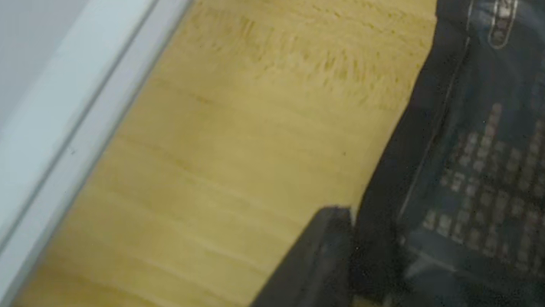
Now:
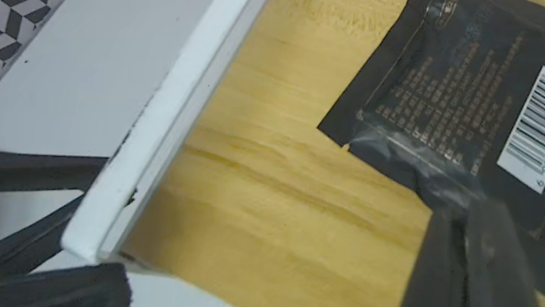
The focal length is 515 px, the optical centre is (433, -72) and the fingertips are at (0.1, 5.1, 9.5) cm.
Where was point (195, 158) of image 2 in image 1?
out of view
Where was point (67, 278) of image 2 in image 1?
out of view
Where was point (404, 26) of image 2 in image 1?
[440, 58]
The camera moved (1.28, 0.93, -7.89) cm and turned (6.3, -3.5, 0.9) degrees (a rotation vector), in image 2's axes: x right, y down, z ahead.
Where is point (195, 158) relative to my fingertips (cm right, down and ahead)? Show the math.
Same point in image 1: out of view, so can't triangulate
Depth by eye: about 17.0 cm
Right of the camera: about -8.0 cm
Down from the camera: about 7.1 cm
From the fingertips = (right, down, depth) - fingertips = (-8.0, 7.1, 17.0) - (0.1, 5.1, 9.5) = (-8.1, 2.0, 7.5) cm
Between the fingers? no
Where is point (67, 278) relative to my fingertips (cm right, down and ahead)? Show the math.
Same point in image 1: out of view, so can't triangulate
Depth by eye: about 13.7 cm
Right of the camera: about -9.9 cm
Down from the camera: about 8.7 cm
From the fingertips = (right, down, depth) - fingertips = (-9.9, 8.7, 13.7) - (0.1, 5.1, 9.5) = (-10.0, 3.6, 4.2) cm
Between the fingers? no
